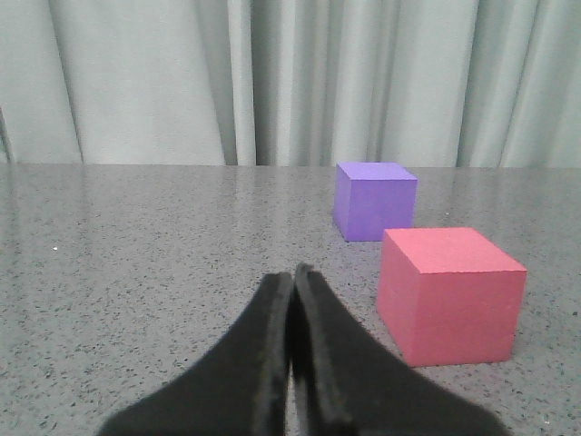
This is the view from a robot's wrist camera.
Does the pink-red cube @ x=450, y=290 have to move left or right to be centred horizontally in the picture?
left

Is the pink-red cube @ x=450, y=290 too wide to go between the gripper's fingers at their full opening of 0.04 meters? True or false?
True

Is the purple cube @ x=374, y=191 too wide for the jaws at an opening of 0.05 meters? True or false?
True

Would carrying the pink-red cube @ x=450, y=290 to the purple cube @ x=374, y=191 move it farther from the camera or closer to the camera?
farther

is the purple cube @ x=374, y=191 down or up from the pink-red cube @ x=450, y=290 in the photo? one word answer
up

